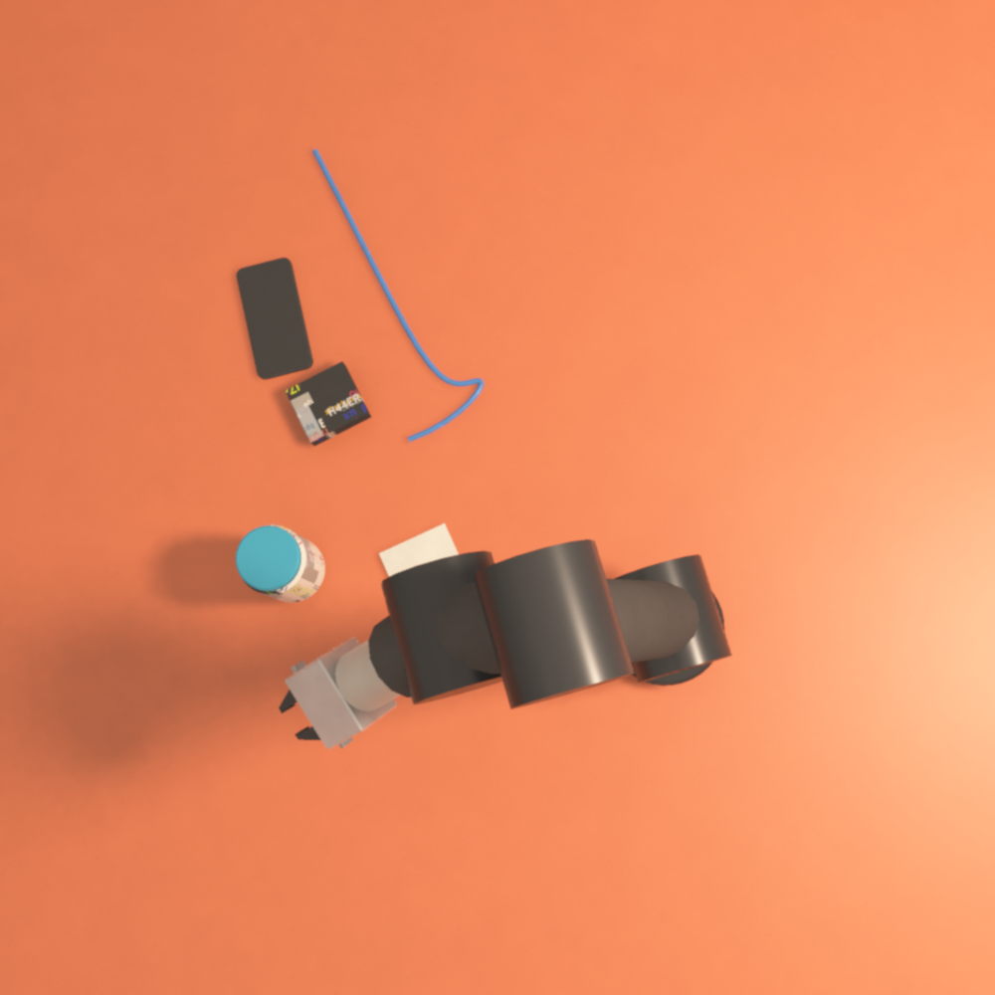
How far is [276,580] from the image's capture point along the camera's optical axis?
1527mm

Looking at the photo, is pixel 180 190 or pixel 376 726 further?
pixel 180 190

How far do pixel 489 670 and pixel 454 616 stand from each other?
0.171 ft

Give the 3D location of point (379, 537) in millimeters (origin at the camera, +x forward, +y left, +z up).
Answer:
(1658, 138, -47)

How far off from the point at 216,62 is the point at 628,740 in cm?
97.5

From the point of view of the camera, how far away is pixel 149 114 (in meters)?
1.765

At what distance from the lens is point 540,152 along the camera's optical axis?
1.716m

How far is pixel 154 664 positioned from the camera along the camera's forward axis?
1.656 metres

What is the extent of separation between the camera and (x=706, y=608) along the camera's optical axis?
4.702 feet

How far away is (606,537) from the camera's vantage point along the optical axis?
5.369 feet

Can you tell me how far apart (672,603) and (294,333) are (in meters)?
0.624

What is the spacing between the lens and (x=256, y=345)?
1.699 m

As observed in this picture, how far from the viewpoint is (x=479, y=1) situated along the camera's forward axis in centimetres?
175.3

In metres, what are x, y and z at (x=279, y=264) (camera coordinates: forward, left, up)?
(1.712, 0.264, 0.282)

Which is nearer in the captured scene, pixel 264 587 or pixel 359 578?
pixel 264 587

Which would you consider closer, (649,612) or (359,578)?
(649,612)

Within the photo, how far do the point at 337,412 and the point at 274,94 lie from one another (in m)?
0.422
